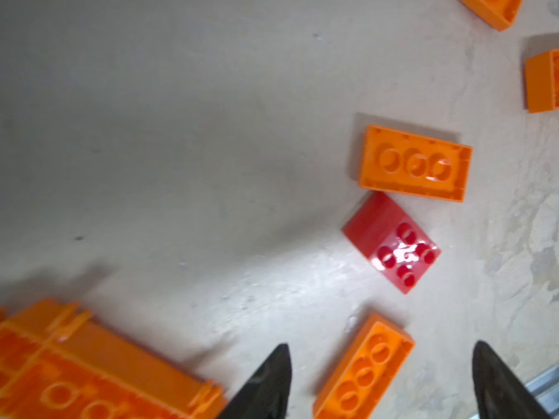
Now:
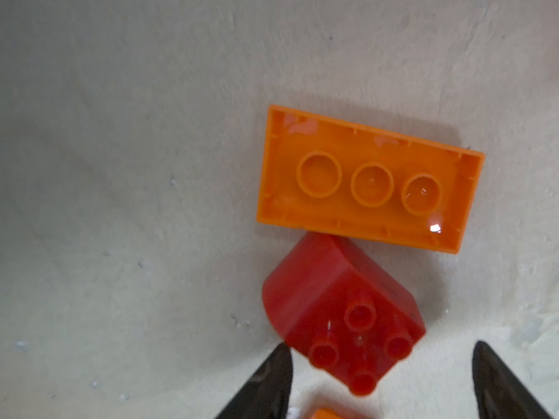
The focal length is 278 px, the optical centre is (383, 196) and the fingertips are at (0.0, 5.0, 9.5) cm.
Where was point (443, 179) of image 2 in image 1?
[452, 161]
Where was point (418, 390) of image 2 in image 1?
[431, 305]
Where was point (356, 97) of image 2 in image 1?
[406, 117]
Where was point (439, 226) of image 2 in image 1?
[451, 187]
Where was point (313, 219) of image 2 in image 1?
[387, 184]
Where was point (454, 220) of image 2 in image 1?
[459, 184]
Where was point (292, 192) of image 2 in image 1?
[375, 169]
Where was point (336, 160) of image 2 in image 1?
[401, 150]
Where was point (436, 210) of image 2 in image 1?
[450, 178]
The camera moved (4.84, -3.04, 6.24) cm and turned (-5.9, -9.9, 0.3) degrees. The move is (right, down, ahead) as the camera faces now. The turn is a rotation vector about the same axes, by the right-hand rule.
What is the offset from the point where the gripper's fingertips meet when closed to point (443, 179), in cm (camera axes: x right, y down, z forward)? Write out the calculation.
In image 1: (452, 161)
Lens distortion: small
Corrected for the turn = (452, 161) rotated by (5.9, 9.9, -0.3) degrees = (508, 128)
Parallax in x = 508 - 443 = 65 px
Pixels from centre = 508 - 383 = 125 px
Depth = (focal length · move right - pixels from centre · move ahead) / parallax = (278 · 4.84 - 125 · 6.24) / 65 = (1345.52 - 780) / 65 = 565.52 / 65 = 8.7 cm
Right of the camera = (x - centre x) · depth / focal length = (443 - 383) · 8.7 / 278 = 1.9 cm
Down from the camera = (y - centre y) · depth / focal length = (179 - 196) · 8.7 / 278 = -0.5 cm
Offset = (right, down, depth) - fingertips = (1.9, -0.5, 8.7) - (0.0, 5.0, 9.5) = (1.9, -5.5, -0.8) cm
Between the fingers? no
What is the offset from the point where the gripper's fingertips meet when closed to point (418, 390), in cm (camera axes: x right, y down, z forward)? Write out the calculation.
In image 1: (431, 305)
Lens distortion: small
Corrected for the turn = (431, 305) rotated by (5.9, 9.9, -0.3) degrees = (480, 277)
Parallax in y = 277 - 390 = -113 px
Pixels from centre = 277 - 196 = 81 px
Depth = (focal length · move down - pixels from centre · move ahead) / parallax = (278 · (-3.04) - 81 · 6.24) / (-113) = (-845.12 - 505.44) / (-113) = -1350.56 / (-113) = 12.0 cm
Right of the camera ≈ 1.5 cm
Down from the camera ≈ 7.9 cm
Offset = (right, down, depth) - fingertips = (1.5, 7.9, 12.0) - (0.0, 5.0, 9.5) = (1.5, 2.9, 2.5) cm
Between the fingers? no
